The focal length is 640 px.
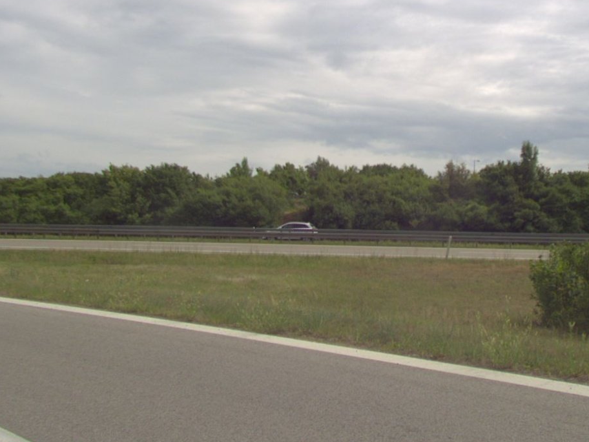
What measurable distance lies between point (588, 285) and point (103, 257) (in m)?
20.8

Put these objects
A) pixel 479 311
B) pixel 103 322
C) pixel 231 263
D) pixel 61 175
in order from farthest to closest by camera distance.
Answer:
pixel 61 175 > pixel 231 263 > pixel 479 311 > pixel 103 322

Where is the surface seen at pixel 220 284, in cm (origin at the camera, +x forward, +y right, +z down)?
(1832, -202, 173)

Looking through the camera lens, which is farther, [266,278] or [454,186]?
[454,186]

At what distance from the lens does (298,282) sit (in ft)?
65.5

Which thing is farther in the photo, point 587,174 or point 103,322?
point 587,174

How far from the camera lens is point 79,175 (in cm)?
7151

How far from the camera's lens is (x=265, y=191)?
62.3 metres

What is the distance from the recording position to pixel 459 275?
2343 cm

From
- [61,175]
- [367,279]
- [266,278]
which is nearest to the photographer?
[266,278]

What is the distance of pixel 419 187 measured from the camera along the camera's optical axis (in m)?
64.0

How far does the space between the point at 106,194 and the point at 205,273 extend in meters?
47.0

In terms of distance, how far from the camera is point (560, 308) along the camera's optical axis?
13.8 m

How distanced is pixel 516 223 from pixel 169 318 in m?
49.1

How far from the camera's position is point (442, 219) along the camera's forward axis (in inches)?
2229

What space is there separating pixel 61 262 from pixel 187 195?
110 ft

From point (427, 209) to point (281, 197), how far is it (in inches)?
675

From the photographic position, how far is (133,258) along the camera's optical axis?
1107 inches

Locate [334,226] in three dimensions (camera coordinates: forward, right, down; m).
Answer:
(48.84, 3.09, 0.41)

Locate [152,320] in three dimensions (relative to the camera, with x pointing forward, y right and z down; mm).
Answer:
(9587, -2032, 1407)

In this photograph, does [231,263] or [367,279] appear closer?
[367,279]

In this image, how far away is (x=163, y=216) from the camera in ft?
205

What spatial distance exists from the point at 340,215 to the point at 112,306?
47.1m
